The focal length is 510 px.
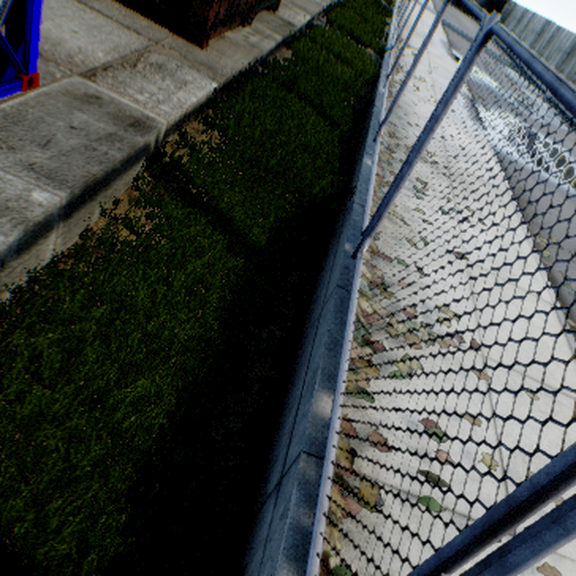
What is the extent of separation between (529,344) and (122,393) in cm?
397

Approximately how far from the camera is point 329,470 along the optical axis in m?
2.60

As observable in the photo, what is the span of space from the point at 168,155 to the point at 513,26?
65643 mm

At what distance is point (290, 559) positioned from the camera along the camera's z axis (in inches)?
91.8

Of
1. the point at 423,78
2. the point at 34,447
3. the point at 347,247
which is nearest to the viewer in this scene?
the point at 34,447

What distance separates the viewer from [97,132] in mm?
4773

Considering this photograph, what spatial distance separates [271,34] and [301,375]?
330 inches

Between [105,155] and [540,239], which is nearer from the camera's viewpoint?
[105,155]

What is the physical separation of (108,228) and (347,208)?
2945 millimetres

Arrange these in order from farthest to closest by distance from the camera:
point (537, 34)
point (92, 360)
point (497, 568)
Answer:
point (537, 34), point (92, 360), point (497, 568)

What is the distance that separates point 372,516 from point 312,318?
2.46 m

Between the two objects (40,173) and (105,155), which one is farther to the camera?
(105,155)

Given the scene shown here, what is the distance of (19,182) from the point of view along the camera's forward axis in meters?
3.80

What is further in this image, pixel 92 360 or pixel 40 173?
pixel 40 173

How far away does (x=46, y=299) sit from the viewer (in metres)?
3.71

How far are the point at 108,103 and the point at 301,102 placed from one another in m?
3.63

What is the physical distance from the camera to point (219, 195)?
5.78 m

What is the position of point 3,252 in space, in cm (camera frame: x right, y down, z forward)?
(-172, -19, 337)

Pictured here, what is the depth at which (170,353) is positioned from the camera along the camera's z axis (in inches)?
161

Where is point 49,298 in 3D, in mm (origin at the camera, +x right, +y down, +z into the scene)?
(-1626, 99, 3722)

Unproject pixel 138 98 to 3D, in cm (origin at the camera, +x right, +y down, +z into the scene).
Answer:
(-149, -188, 565)

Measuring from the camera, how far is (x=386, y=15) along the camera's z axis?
23279 mm

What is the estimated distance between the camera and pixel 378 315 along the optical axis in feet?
13.7
